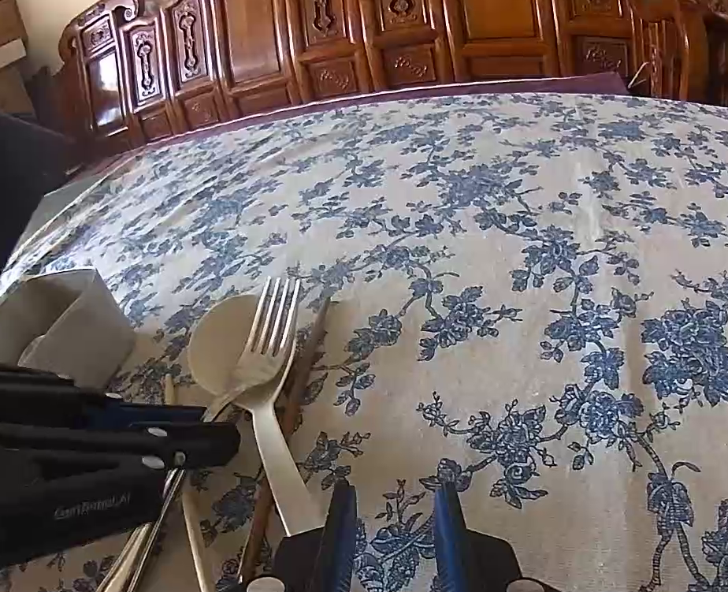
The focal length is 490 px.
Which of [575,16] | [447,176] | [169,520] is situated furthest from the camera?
[575,16]

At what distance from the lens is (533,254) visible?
10.42 inches

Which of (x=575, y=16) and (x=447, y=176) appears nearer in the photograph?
(x=447, y=176)

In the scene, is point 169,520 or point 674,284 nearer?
point 169,520

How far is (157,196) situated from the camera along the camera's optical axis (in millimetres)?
549

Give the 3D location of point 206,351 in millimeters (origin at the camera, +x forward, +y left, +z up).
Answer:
(229, 78, -25)

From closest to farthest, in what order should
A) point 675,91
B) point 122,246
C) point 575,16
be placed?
point 122,246, point 675,91, point 575,16

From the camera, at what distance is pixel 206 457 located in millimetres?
176

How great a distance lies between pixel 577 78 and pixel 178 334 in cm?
106.5

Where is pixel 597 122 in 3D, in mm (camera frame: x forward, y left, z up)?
(433, -231, 186)

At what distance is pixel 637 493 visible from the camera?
0.453 feet

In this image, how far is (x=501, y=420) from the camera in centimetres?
17.9

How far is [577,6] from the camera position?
37.26 inches

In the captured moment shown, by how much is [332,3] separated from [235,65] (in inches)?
14.38

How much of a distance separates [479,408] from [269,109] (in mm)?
1384

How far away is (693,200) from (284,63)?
127.6cm

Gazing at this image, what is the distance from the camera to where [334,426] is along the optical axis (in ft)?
0.649

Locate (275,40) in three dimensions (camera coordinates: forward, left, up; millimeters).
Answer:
(1281, 266, 764)

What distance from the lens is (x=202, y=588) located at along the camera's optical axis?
0.476 feet

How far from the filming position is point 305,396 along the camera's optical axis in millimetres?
216

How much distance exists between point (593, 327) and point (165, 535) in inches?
8.30

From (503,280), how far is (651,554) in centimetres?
16.1
